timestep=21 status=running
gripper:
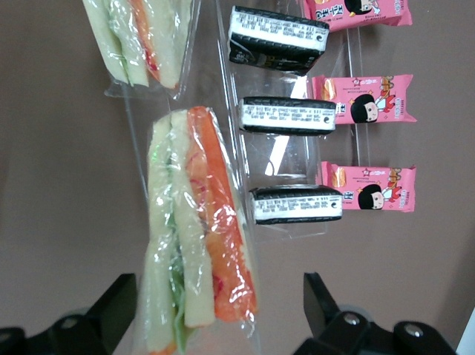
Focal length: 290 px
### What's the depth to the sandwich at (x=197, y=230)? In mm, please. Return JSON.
{"value_mm": 143}

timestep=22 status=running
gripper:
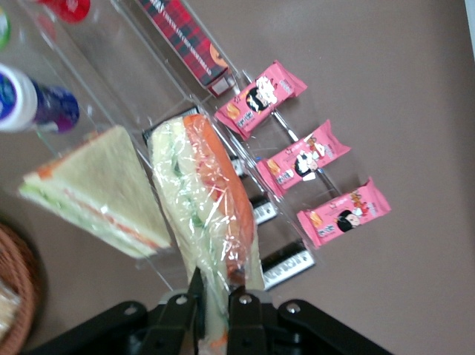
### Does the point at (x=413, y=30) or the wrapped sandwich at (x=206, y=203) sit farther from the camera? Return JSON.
{"value": "point at (x=413, y=30)"}

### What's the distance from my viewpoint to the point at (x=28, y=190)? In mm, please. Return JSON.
{"value_mm": 219}

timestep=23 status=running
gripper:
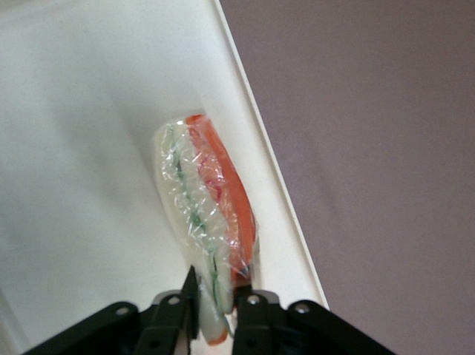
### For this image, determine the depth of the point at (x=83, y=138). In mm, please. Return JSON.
{"value_mm": 218}

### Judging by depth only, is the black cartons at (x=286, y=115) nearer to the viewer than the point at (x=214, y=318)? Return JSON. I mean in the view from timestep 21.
{"value": false}

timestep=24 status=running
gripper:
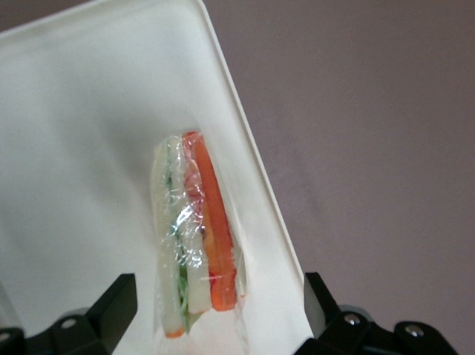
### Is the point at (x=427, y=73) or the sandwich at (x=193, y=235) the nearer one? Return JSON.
{"value": "sandwich at (x=193, y=235)"}

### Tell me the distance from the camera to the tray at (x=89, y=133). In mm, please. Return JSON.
{"value_mm": 235}

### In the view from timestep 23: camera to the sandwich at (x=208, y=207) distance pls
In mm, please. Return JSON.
{"value_mm": 143}

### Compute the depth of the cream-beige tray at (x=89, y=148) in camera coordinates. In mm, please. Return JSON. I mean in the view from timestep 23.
{"value_mm": 220}

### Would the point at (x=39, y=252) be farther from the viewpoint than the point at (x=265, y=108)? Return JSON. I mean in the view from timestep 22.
{"value": true}

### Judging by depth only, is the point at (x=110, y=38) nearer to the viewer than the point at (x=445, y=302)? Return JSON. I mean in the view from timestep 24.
{"value": true}

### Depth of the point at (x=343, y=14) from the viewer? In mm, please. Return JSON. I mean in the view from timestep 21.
{"value_mm": 283}

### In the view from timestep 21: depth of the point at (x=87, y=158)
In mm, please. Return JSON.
{"value_mm": 350}

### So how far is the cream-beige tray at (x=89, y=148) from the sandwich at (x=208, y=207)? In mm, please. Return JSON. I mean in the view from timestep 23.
{"value_mm": 132}

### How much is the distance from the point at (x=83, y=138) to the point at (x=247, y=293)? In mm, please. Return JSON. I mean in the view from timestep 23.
{"value_mm": 178}

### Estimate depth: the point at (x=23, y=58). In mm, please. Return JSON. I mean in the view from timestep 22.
{"value_mm": 454}

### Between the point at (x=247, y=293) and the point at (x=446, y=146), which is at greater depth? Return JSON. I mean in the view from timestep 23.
{"value": "point at (x=446, y=146)"}

